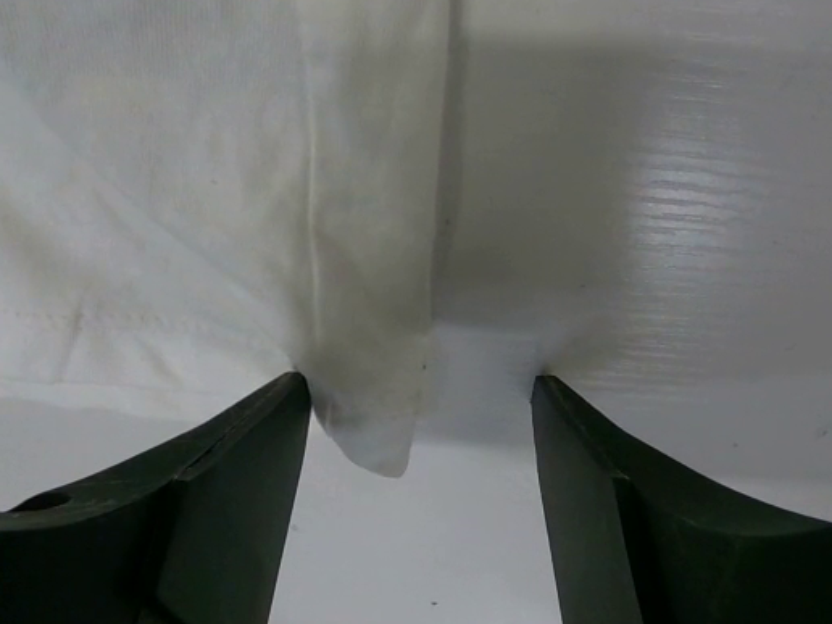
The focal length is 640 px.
fingertip approach offset of the cloth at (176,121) (centimetres) = 2.1
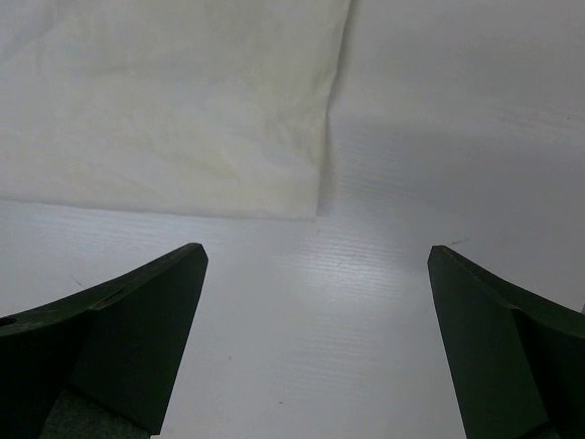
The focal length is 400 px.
fingertip approach offset of the cloth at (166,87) (centimetres) = 11.9
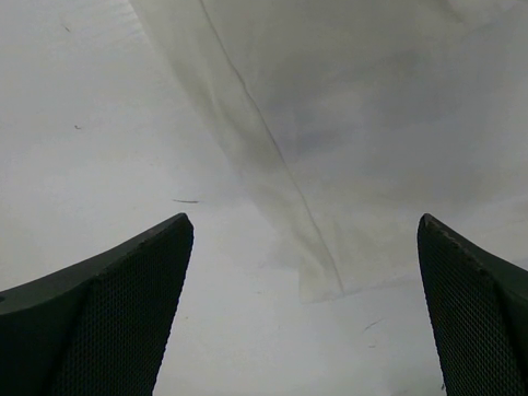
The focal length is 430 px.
fingertip approach offset of the cloth at (308,24) (centimetres) = 6.1
